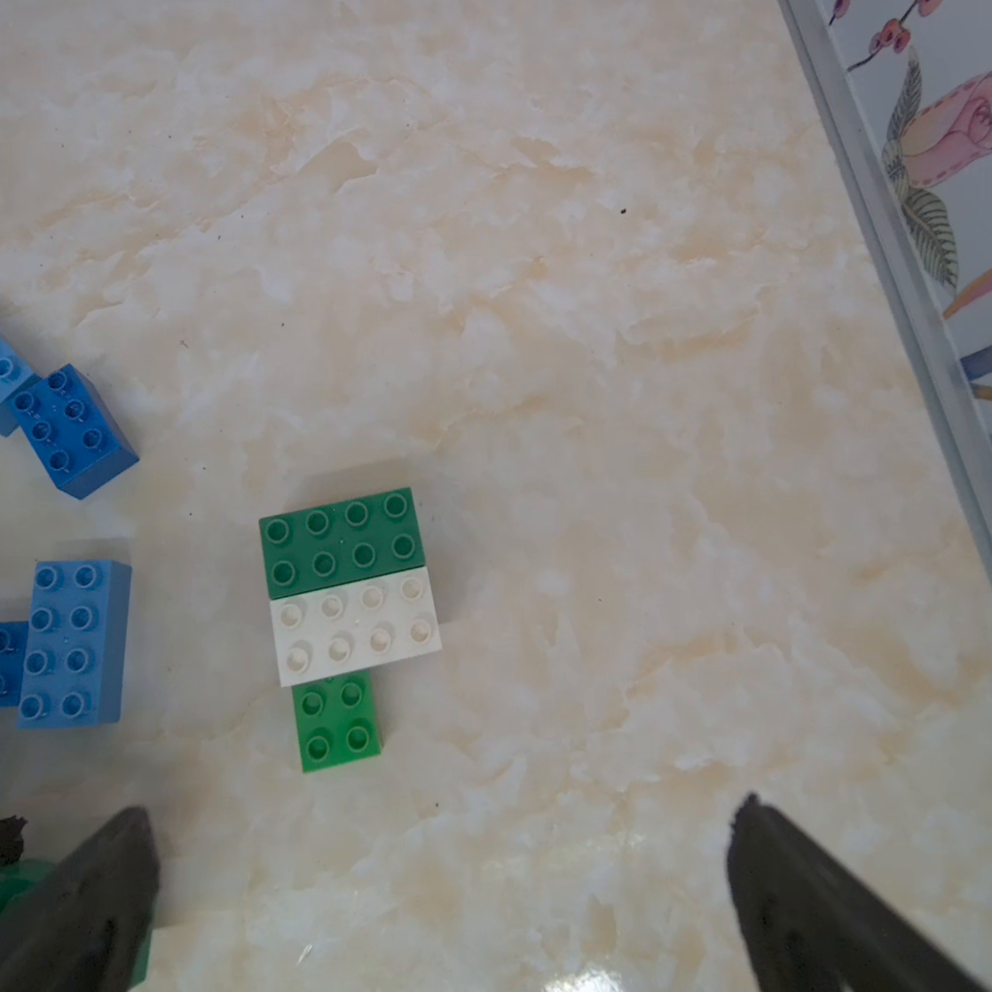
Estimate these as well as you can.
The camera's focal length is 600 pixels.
Judging by the image, which way, down or up, should the dark blue brick at (79, 441) go to reach the white lego brick at (369, 623)? down
From the camera's view, is the white lego brick at (369, 623) to the right of my hand? Yes or no? No.
To bring the white lego brick at (369, 623) to the dark blue brick at (79, 441), should the robot move it toward the left or the right side of the image? left
Should the gripper move right or left so that it ends up farther from the green lego brick at (334, 545)? right
